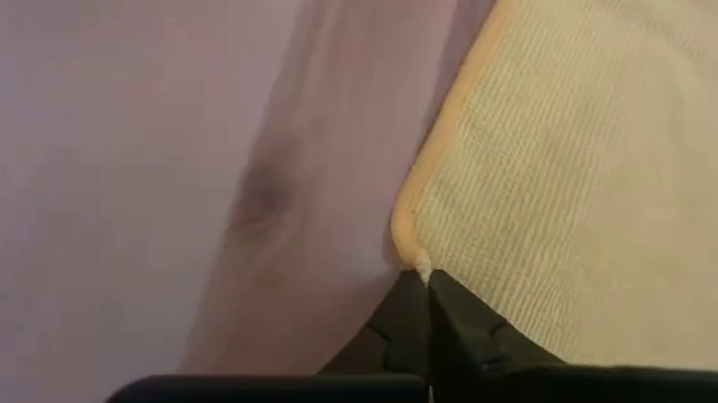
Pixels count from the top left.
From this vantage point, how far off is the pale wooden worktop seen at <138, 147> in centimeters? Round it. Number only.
11

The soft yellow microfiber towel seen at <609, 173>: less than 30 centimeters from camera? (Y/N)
Y

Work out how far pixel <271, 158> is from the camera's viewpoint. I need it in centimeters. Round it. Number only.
11

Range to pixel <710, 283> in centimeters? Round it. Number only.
13

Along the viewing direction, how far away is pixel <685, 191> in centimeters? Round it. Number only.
13

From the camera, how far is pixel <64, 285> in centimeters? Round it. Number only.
10

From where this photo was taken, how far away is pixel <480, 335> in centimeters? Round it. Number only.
7

